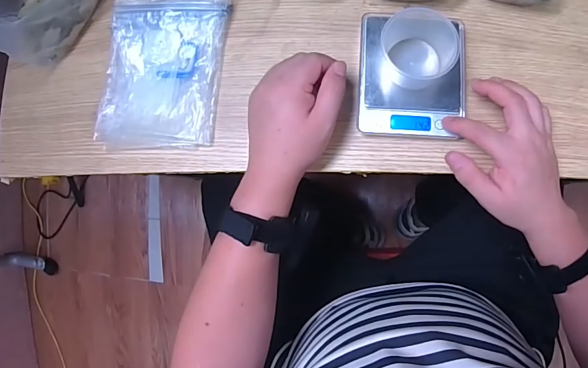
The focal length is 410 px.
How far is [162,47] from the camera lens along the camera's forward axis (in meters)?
0.446

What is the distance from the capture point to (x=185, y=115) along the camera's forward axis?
438 mm

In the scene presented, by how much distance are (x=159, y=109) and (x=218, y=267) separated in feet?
0.639

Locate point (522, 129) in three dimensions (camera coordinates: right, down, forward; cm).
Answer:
(20.4, -5.2, 33.0)

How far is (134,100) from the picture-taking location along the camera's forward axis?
456 millimetres

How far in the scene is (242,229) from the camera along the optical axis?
0.370 m

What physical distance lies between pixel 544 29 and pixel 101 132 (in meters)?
0.535

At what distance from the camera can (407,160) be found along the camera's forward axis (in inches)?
15.98

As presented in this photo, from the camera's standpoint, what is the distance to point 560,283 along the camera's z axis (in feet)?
1.141

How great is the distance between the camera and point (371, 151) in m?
0.414

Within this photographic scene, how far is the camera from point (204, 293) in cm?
37.3

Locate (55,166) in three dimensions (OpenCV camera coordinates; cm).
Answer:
(-32.8, -2.6, 49.2)

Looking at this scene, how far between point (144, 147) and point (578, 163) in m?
0.489

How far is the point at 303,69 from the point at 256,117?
0.210 feet

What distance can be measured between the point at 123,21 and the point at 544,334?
69.8 cm

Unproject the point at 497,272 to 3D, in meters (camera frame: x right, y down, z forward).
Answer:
(0.284, 0.124, 0.519)

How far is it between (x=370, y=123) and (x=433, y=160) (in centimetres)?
7.5

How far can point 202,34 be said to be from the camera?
0.437 meters
